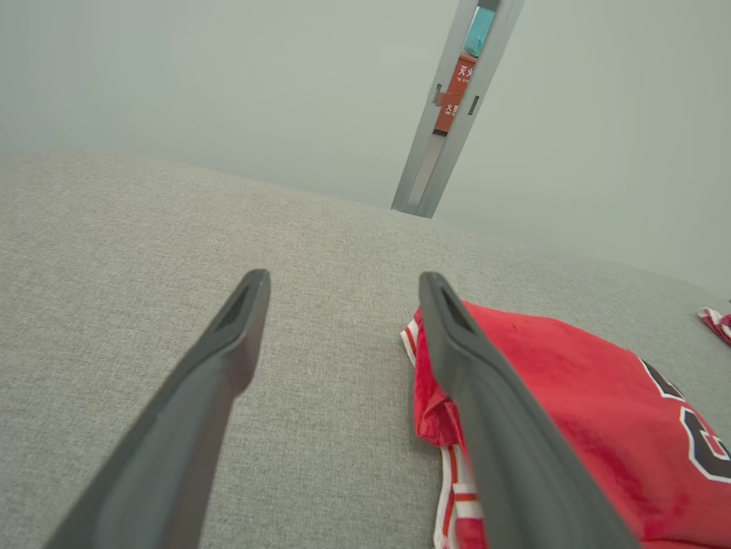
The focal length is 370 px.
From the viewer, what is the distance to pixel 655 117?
29.27 inches

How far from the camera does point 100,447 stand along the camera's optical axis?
17.6 centimetres

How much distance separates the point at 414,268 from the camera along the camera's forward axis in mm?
373

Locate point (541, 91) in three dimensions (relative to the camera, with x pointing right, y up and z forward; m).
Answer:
(0.330, 0.344, 0.696)

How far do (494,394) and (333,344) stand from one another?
20.2 centimetres

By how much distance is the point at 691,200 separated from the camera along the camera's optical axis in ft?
2.831

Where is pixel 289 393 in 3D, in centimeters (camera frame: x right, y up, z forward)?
(-4.6, -7.3, 22.8)

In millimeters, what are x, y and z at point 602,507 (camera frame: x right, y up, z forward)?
(35, -34, 56)

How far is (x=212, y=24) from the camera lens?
58.9cm

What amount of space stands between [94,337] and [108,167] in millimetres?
275

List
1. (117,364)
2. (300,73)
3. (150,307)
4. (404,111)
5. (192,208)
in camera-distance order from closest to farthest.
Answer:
(117,364) < (150,307) < (192,208) < (300,73) < (404,111)

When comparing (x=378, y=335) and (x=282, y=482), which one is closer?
(x=282, y=482)

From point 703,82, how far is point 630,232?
327 mm

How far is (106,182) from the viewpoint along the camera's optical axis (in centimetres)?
36.4

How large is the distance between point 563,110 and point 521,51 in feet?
0.482

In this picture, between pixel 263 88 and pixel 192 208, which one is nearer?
pixel 192 208

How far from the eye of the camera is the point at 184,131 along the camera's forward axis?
2.260ft

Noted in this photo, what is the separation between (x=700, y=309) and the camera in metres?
0.477

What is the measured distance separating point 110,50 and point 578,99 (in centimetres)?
86.8

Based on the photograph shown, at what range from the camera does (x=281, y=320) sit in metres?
0.270

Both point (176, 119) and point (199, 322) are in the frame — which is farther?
point (176, 119)

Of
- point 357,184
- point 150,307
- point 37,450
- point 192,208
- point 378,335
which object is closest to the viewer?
point 37,450

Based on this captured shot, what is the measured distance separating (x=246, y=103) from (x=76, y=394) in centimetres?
62.2
